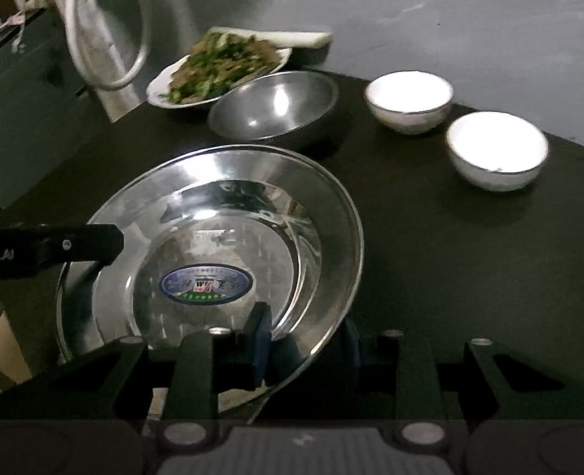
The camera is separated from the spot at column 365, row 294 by two hundred seventy-one millimetres.
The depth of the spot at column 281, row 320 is one hundred sixty-four millimetres.
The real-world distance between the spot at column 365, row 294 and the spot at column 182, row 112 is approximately three hundred sixty-three millimetres.
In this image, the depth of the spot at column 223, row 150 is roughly two hundred eighteen millimetres.
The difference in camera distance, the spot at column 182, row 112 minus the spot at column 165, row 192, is two hundred eighty-nine millimetres.
